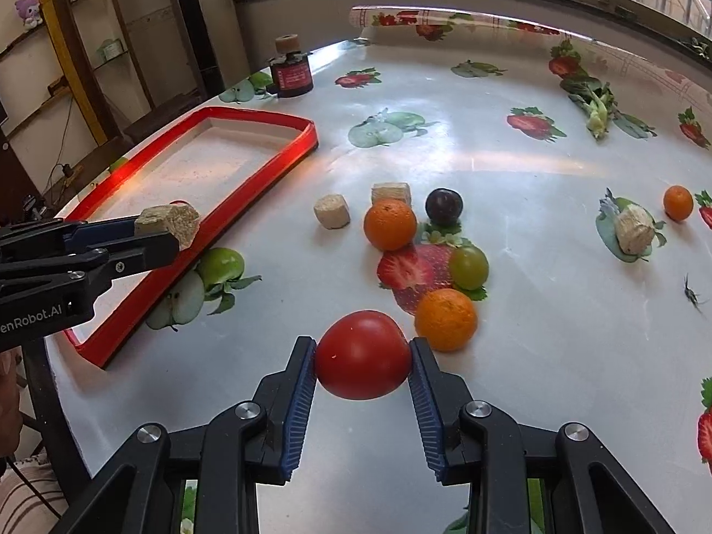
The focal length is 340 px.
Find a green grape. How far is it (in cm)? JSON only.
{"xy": [467, 267], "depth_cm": 19.9}
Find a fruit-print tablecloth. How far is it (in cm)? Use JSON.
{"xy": [543, 233], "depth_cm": 23.2}
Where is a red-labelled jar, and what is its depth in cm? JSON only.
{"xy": [292, 76], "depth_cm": 42.1}
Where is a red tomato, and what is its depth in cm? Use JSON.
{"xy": [362, 355], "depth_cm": 10.2}
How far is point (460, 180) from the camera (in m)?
0.279
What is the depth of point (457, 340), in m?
0.170
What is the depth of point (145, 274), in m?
0.246
